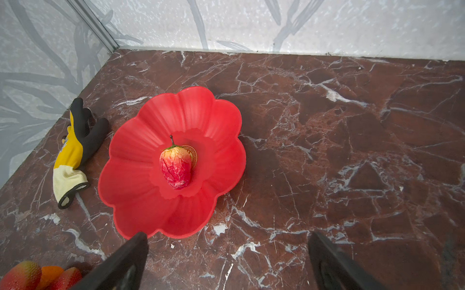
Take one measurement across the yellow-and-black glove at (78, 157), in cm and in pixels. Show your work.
Physical span ~ 22.7 cm
Edge pixels: (64, 208), (91, 112)
Apparent span = sqrt((91 - 64)**2 + (208 - 112)**2) = 100 px
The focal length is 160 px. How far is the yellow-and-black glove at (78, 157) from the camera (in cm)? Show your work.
Depth = focal length * physical span / apparent span = 160 * 22.7 / 100 = 36.3 cm
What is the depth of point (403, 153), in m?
0.236
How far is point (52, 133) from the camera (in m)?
0.447
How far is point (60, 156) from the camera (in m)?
0.339
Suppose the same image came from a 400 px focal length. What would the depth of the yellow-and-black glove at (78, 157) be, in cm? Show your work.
Depth = focal length * physical span / apparent span = 400 * 22.7 / 100 = 90.8 cm
